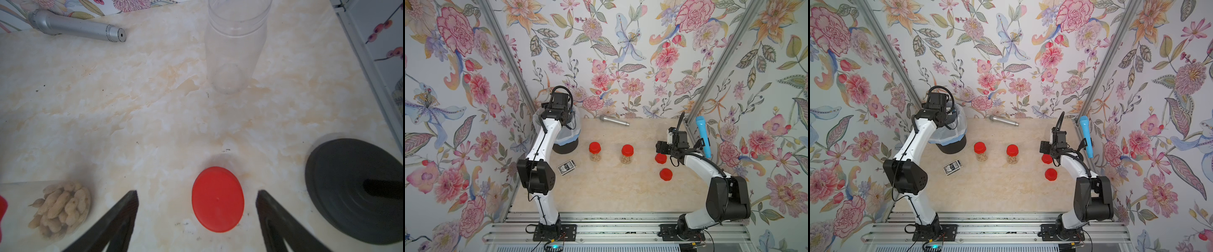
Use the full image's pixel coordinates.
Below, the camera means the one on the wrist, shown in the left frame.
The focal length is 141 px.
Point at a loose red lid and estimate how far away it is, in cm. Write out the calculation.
Pixel: (217, 200)
Edge pixels: (191, 199), (244, 199)
Span in pixels = 244 - 191 = 53 px
Actual span ~ 6.5 cm
Distance = focal length * actual span / span in pixels = 141 * 6.5 / 53 = 17.3 cm
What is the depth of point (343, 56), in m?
0.24
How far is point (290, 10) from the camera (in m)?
0.28
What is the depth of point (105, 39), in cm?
31.3
